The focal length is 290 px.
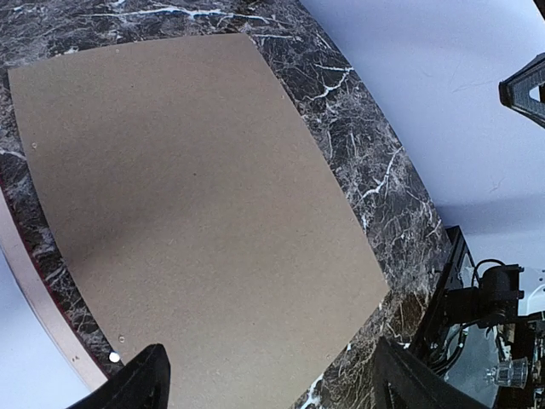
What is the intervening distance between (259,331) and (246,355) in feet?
0.086

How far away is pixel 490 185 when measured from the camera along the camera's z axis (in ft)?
1.577

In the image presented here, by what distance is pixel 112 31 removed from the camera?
25.3 centimetres

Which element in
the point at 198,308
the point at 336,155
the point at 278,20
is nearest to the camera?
the point at 198,308

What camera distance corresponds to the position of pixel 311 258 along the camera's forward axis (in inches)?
12.00

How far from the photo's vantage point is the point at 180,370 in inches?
8.00

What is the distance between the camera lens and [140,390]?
0.224 ft

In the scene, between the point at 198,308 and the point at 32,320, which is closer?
the point at 32,320

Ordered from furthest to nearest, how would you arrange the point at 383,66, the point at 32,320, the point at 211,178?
the point at 383,66
the point at 211,178
the point at 32,320

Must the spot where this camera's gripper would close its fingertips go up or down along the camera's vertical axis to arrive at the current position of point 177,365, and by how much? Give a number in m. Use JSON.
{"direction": "down", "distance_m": 0.074}

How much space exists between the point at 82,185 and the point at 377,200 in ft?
1.217

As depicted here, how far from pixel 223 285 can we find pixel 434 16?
0.556 meters

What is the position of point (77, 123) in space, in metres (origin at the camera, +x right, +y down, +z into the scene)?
(-0.164, -0.072, 0.213)

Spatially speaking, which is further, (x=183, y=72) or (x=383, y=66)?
(x=383, y=66)

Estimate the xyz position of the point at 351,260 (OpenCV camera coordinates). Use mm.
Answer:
(104, 66, 338)

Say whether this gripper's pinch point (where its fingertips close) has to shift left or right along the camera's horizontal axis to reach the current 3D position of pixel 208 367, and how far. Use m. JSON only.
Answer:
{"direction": "left", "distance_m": 0.050}

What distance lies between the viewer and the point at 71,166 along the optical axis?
0.202 meters

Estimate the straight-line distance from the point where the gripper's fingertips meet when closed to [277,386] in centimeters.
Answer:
19.0

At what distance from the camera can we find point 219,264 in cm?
25.0

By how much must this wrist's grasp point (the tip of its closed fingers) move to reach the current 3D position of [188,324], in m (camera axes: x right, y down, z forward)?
(-0.065, 0.042, 0.127)

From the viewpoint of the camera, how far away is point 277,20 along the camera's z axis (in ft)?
1.362

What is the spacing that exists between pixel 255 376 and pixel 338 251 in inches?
6.59

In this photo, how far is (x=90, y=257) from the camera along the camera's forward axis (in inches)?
7.61

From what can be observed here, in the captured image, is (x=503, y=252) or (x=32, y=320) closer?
(x=32, y=320)

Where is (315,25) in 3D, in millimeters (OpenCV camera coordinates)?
(96, -341, 479)

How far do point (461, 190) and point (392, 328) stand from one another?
1.205 ft

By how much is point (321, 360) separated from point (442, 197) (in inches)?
18.98
